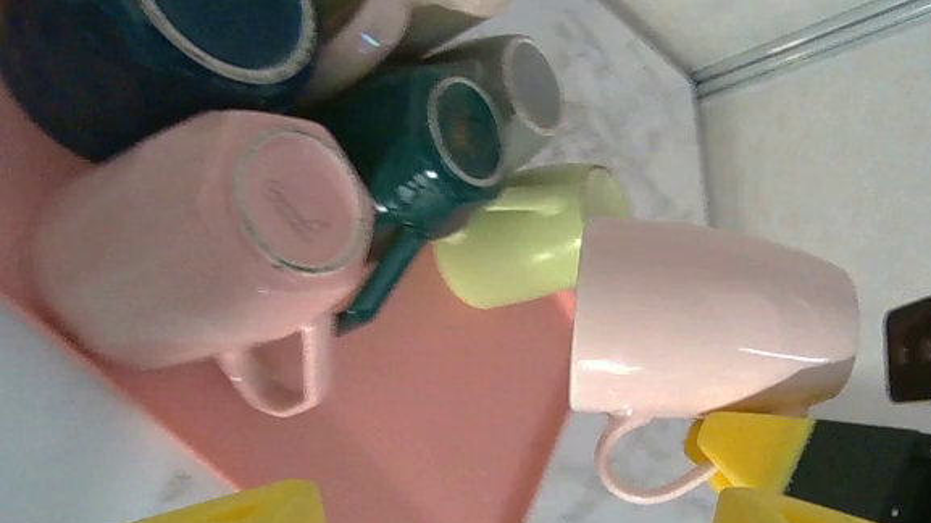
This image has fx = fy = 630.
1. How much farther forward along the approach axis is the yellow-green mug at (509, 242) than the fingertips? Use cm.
27.0
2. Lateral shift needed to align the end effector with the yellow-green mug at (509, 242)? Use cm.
left 0.9
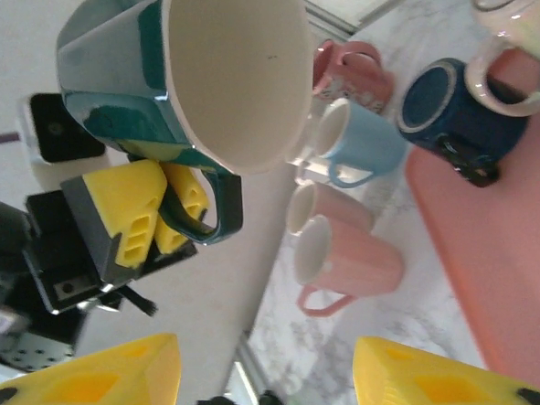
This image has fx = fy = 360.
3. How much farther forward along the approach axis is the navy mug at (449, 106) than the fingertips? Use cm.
25.5
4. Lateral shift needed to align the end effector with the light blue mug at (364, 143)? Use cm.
right 12.2
